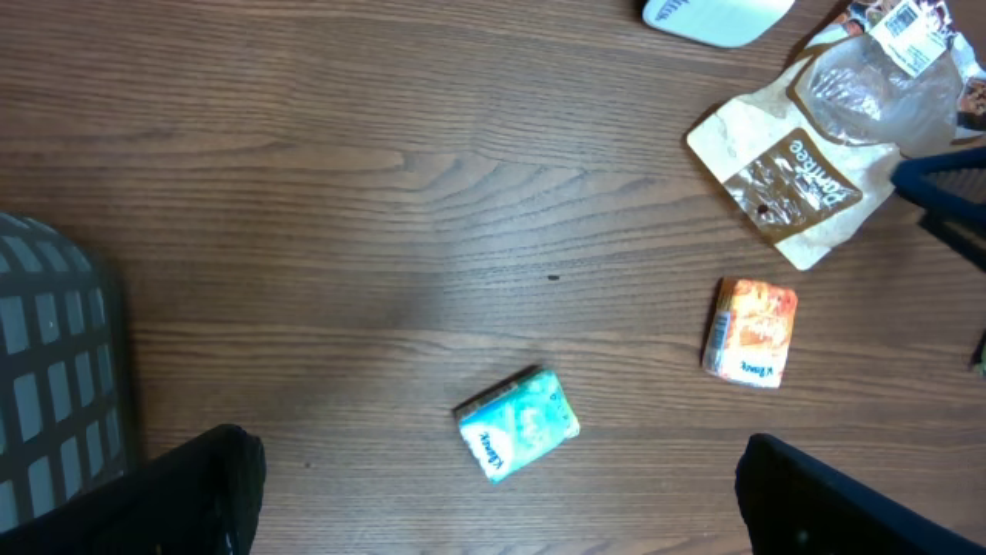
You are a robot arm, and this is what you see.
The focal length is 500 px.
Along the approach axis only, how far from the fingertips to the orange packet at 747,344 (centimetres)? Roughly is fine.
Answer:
approximately 24 cm
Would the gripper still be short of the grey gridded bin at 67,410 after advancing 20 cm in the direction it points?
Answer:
nope
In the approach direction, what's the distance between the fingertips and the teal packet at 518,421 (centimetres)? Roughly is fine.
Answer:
approximately 19 cm
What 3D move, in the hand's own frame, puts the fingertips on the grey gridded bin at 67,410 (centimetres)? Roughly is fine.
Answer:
left 20 cm, down 9 cm and forward 11 cm
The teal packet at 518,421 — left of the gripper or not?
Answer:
nope
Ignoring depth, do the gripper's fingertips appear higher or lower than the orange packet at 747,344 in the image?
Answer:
lower
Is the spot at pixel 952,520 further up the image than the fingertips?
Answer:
nope
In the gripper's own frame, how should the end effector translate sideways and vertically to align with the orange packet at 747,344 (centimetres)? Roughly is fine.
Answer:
right 19 cm and down 13 cm
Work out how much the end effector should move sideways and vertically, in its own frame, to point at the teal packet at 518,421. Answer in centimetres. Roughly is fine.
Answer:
right 2 cm and down 17 cm
